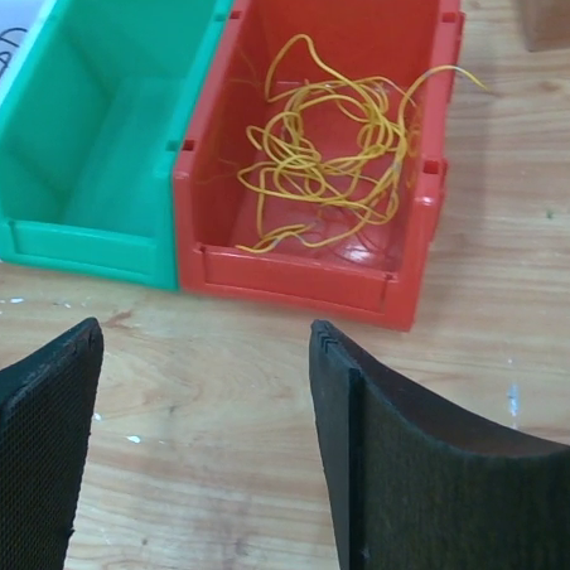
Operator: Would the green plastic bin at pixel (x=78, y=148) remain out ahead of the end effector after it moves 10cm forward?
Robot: yes
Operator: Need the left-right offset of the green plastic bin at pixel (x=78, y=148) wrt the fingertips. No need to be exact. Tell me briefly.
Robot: Approximately 10cm left.
